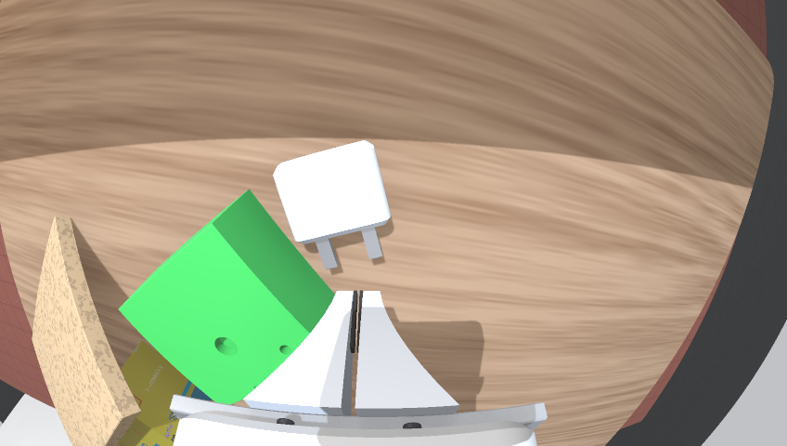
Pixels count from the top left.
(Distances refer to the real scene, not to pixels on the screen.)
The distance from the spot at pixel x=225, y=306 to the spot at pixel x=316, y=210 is 0.056 meters.
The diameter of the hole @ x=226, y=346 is 0.011 meters.
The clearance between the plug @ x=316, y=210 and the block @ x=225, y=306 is 0.007 meters.
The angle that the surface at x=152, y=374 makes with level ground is 90 degrees.
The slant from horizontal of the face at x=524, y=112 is 0 degrees.
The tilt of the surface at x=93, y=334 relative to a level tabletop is 90 degrees.
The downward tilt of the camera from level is 68 degrees.
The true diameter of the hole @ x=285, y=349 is 0.005 meters.
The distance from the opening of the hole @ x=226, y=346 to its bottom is 0.006 meters.
